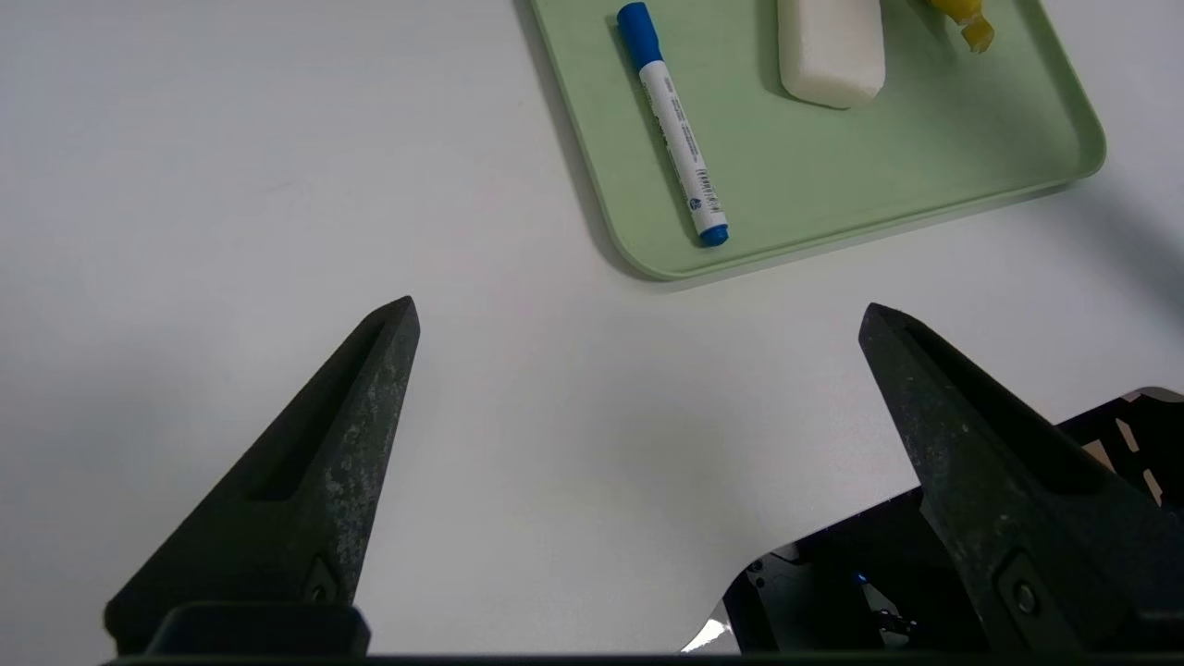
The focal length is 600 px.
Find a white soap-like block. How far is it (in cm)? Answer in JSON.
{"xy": [828, 29], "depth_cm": 34.8}
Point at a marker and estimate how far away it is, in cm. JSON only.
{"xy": [647, 52], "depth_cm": 32.7}
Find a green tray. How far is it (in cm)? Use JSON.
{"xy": [976, 132], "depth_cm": 39.7}
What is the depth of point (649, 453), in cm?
29.1
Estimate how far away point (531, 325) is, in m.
0.29
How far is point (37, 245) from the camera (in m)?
0.25
